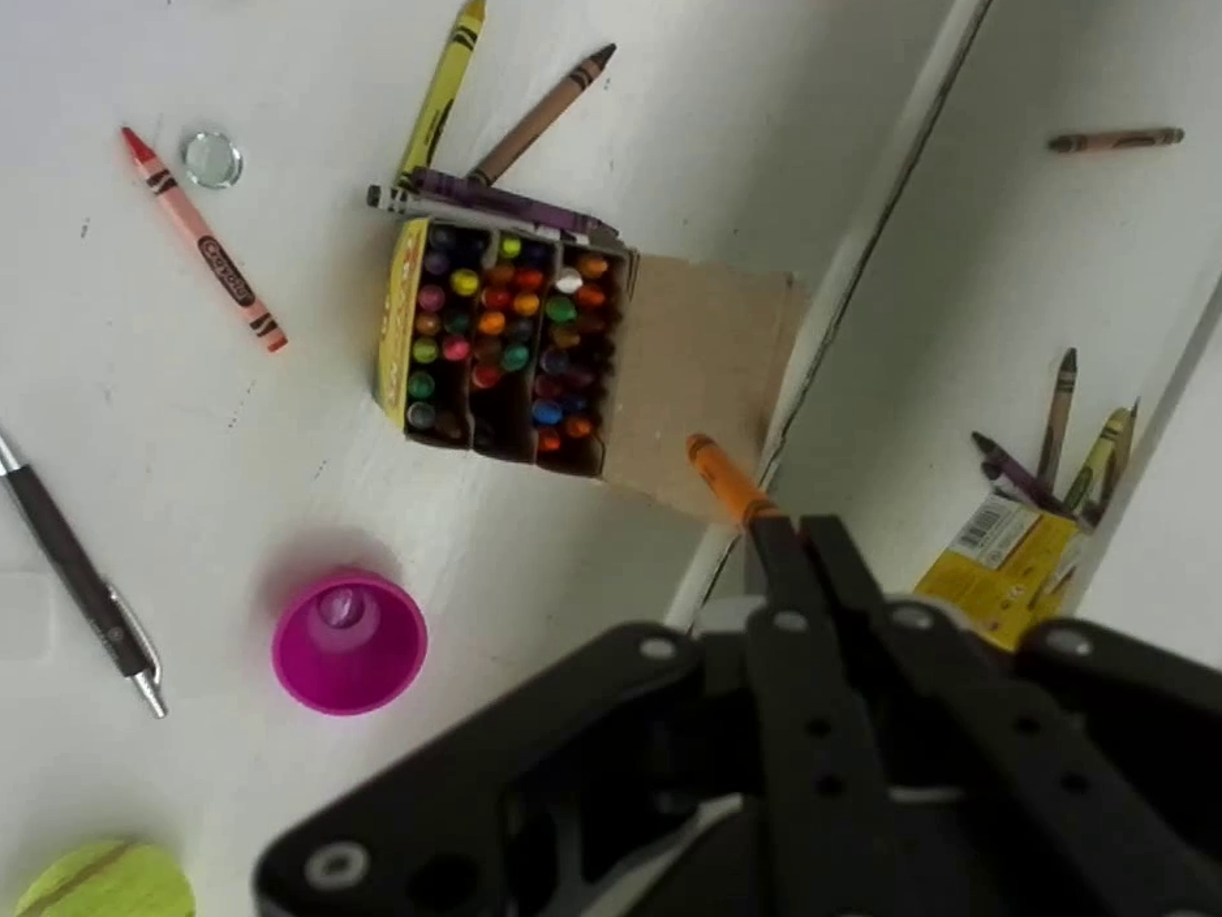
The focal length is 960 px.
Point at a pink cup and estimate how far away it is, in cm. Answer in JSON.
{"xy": [348, 642], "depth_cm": 40.7}
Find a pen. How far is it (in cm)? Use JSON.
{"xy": [69, 565], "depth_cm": 35.8}
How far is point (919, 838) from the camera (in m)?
0.086
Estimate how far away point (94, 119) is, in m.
0.335
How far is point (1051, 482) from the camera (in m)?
0.535
